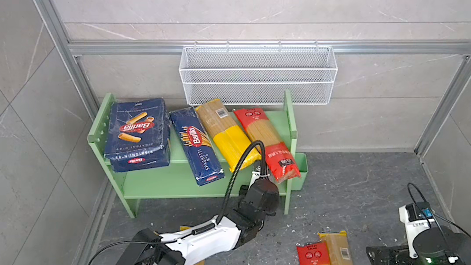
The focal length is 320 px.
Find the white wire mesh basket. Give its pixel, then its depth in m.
(205, 81), 0.952 m
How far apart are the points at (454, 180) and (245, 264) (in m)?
0.767
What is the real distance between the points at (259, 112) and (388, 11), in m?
0.441
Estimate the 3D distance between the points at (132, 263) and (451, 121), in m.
1.102
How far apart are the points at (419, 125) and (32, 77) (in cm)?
122.8
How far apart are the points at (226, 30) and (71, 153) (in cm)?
59.8
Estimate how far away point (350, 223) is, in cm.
103.2
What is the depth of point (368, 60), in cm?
98.6
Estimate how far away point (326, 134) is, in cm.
120.4
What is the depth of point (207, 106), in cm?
92.2
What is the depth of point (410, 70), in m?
1.004
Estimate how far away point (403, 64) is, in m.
0.993
